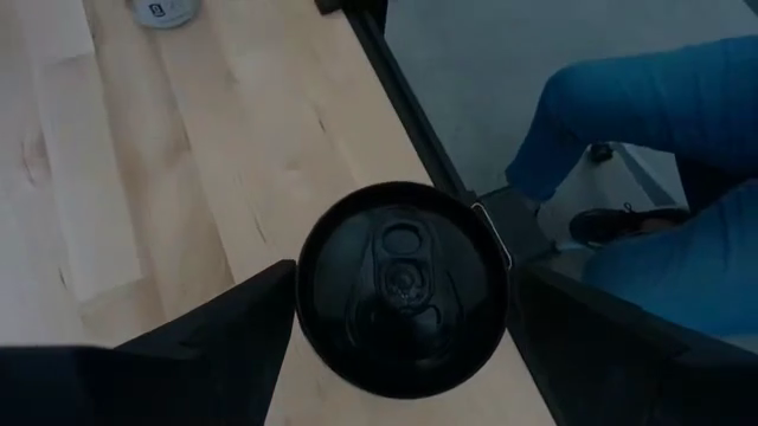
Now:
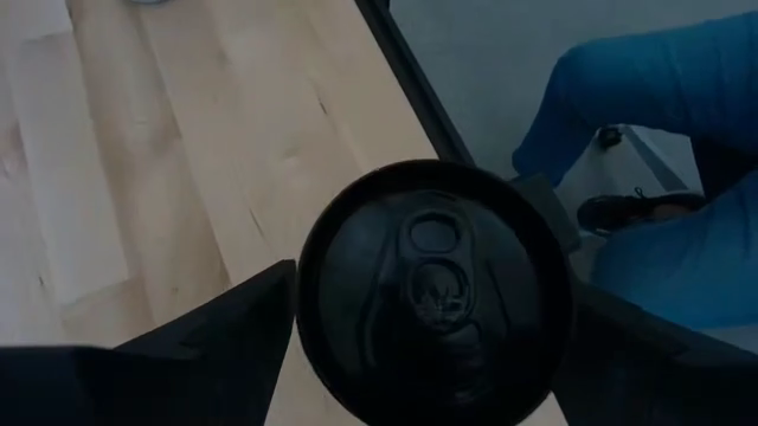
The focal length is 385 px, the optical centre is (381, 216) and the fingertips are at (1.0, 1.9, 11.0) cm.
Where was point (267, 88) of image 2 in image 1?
[271, 107]
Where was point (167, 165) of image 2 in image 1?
[178, 174]
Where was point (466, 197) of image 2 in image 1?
[430, 210]
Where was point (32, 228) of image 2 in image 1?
[55, 231]
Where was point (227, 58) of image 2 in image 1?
[235, 79]
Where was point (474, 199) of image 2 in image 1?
[436, 212]
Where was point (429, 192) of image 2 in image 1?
[400, 207]
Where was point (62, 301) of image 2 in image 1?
[80, 298]
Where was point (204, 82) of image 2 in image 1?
[213, 100]
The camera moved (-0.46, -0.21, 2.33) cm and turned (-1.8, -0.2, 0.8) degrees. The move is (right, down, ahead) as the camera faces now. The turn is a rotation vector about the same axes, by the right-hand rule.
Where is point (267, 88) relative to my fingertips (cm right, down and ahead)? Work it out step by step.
In image 1: (271, 107)
Lens distortion: small
With the camera's turn undone = (271, 107) rotated by (1.8, 0.2, -0.8) degrees = (270, 95)
Disparity in y = 95 - 88 = 7 px, too small to triangulate
Depth by eye ≈ 27.2 cm
Right of the camera ≈ -8.1 cm
Down from the camera ≈ -9.2 cm
From the fingertips = (right, down, depth) - fingertips = (-8.1, -9.2, 27.2) - (1.0, 1.9, 11.0) = (-9.1, -11.1, 16.2) cm
Would the fingertips close on that exact spot? no
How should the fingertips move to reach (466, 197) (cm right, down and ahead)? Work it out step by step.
In image 1: (430, 210)
Lens distortion: small
With the camera's turn undone = (430, 210) rotated by (1.8, 0.2, -0.8) degrees = (431, 197)
Disparity in x = 431 - 466 = -35 px
Pixels from centre = 431 - 381 = 50 px
Depth = (focal length · move right - pixels from centre · move ahead) / disparity = (385 · (-0.46) - 50 · 2.33) / (-35) = (-177.1 - 116.5) / (-35) = -293.6 / (-35) = 8.4 cm
Right of the camera = (x - centre x) · depth / focal length = (466 - 381) · 8.4 / 385 = 1.9 cm
Down from the camera = (y - centre y) · depth / focal length = (197 - 216) · 8.4 / 385 = -0.4 cm
From the fingertips = (right, down, depth) - fingertips = (1.9, -0.4, 8.4) - (1.0, 1.9, 11.0) = (0.9, -2.3, -2.6) cm
Would the fingertips close on that exact spot? no
